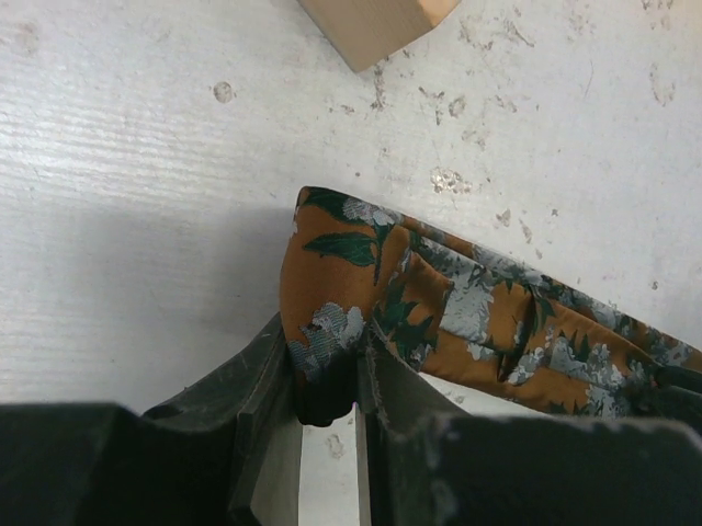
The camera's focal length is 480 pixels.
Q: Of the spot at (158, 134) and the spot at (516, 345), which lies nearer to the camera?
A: spot at (158, 134)
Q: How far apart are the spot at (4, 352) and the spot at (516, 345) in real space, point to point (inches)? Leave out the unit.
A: 7.8
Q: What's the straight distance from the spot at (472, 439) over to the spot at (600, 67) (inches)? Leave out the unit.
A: 10.4
